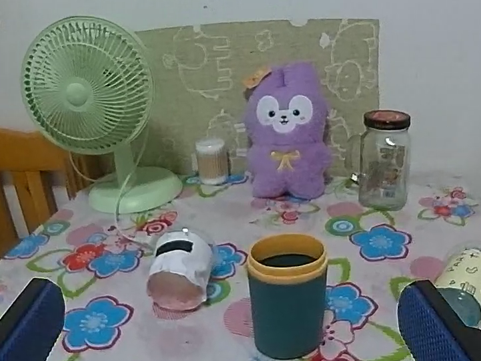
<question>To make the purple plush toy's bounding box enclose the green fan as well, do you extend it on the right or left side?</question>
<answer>left</answer>
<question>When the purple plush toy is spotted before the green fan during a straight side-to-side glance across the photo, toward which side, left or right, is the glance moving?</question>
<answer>left</answer>
